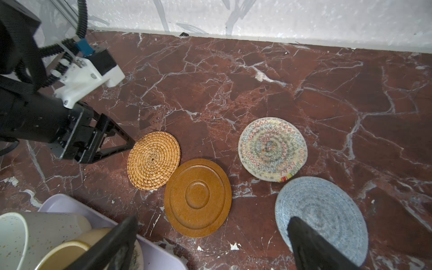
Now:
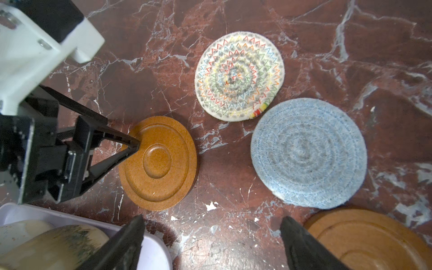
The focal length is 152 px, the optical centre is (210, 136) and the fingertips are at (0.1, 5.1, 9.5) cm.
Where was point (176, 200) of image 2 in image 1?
[207, 232]
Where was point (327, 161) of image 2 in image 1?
[336, 234]
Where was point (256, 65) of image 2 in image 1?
[287, 144]
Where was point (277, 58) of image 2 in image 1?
[303, 144]
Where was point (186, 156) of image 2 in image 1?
[223, 197]
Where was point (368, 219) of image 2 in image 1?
out of view
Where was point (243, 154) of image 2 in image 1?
[268, 208]
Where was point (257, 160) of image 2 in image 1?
[280, 217]
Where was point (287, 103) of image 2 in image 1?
[307, 178]
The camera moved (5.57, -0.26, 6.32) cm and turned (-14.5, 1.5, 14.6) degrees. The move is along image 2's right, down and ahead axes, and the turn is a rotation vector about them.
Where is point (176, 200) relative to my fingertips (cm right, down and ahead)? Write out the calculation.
In image 1: (207, 232)
Lens distortion: small
Without the rotation = (207, 232) rotated by (14.5, -1.5, -14.6) degrees = (221, 183)
Parallax in x = 221 - 176 = 45 px
Pixels from centre = 221 - 210 = 11 px
Depth = (focal length * move right - pixels from centre * move ahead) / parallax = (152 * 5.57 - 11 * 6.32) / 45 = (846.64 - 69.52) / 45 = 777.12 / 45 = 17.3 cm
Right of the camera ≈ -3.9 cm
Down from the camera ≈ 6.9 cm
From the fingertips = (right, down, depth) - fingertips = (-3.9, 6.9, 17.3) - (0.1, 5.1, 9.5) = (-4.0, 1.8, 7.8) cm
Between the fingers? no
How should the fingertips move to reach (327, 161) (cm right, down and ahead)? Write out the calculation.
In image 1: (336, 234)
Lens distortion: small
Without the rotation = (336, 234) rotated by (14.5, -1.5, -14.6) degrees = (332, 156)
Parallax in x = 332 - 327 = 5 px, too small to triangulate
Estimated depth ≈ 15.3 cm
Right of the camera = (x - centre x) * depth / focal length = (327 - 210) * 15.3 / 152 = 11.8 cm
Down from the camera = (y - centre y) * depth / focal length = (161 - 136) * 15.3 / 152 = 2.5 cm
From the fingertips = (right, down, depth) - fingertips = (11.8, 2.5, 15.3) - (0.1, 5.1, 9.5) = (11.7, -2.6, 5.8) cm
Between the fingers? no
